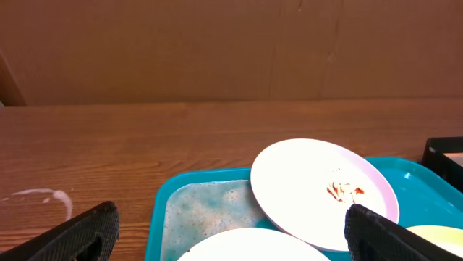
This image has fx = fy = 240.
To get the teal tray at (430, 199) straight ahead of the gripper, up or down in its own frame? Down
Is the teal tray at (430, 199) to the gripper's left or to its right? Right
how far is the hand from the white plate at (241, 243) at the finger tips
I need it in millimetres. 137 mm
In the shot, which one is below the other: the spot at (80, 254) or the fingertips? The spot at (80, 254)
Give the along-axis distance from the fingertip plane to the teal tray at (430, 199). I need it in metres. 0.184 m
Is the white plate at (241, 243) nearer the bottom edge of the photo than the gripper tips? Yes
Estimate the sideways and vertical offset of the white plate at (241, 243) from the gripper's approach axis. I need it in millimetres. 9 mm to the right and 114 mm down
